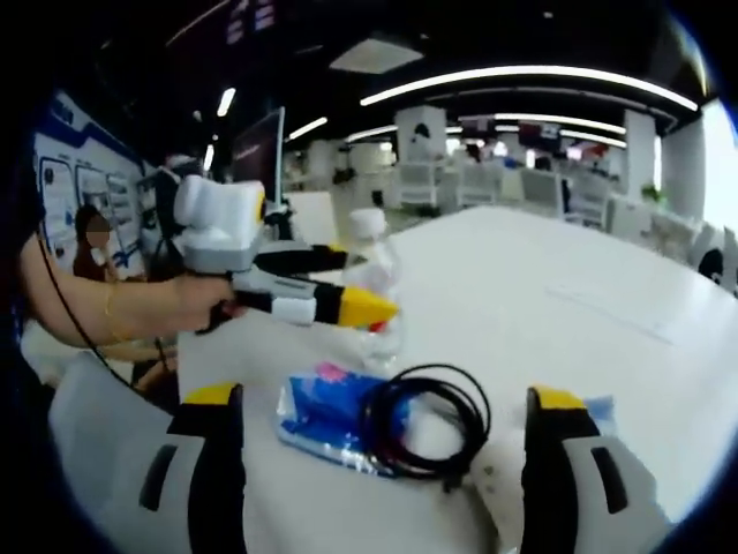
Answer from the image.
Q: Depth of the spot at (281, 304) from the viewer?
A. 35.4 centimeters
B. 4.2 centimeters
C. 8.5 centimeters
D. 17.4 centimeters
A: D
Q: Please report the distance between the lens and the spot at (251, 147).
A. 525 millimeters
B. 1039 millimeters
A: A
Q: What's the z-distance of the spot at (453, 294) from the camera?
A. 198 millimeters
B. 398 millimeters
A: B
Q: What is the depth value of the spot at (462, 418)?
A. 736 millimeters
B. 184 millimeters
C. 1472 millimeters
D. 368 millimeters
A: B
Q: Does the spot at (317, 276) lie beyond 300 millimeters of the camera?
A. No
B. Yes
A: B
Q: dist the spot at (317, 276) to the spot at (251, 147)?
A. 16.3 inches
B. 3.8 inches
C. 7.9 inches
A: A
